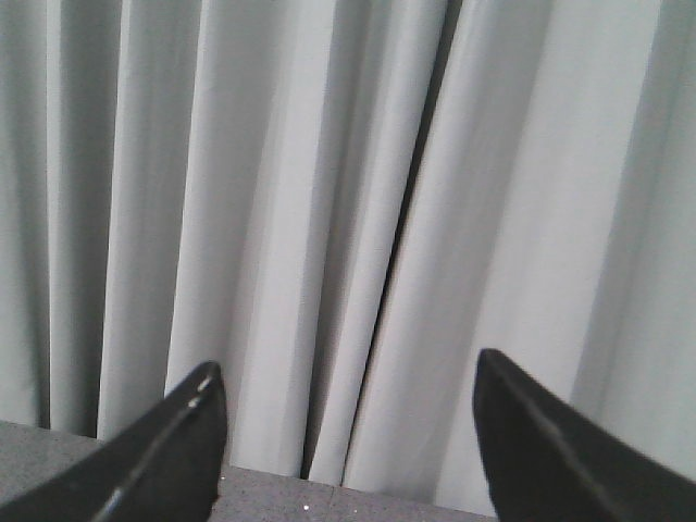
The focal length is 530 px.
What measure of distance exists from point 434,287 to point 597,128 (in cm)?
24.3

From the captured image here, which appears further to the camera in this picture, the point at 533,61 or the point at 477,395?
the point at 533,61

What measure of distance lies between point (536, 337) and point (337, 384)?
0.24 metres

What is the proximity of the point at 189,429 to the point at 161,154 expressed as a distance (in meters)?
0.61

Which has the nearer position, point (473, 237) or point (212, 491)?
point (212, 491)

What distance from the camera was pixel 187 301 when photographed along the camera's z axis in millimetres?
645

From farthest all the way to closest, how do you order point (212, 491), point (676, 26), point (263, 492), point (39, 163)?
point (39, 163), point (263, 492), point (676, 26), point (212, 491)

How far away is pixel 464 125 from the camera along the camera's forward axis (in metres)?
0.58

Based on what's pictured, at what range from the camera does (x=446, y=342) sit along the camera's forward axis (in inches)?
25.61

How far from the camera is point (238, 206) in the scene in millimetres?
656

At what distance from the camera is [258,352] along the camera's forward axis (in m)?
0.66

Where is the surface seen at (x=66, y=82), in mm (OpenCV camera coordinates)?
(-322, -193, 627)

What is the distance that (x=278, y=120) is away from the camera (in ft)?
2.07

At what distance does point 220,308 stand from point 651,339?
20.37 inches

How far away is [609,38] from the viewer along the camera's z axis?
0.56 metres

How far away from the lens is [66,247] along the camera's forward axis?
0.67m

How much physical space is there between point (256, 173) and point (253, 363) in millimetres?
236

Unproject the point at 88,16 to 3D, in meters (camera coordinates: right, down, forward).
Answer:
(-0.299, -0.270, 0.631)

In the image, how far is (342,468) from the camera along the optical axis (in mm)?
668

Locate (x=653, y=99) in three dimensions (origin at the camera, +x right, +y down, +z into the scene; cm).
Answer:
(32.2, -15.6, 56.5)

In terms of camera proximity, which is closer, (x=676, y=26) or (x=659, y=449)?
(x=676, y=26)

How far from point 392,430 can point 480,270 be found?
0.724ft

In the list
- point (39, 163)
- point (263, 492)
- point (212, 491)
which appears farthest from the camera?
point (39, 163)
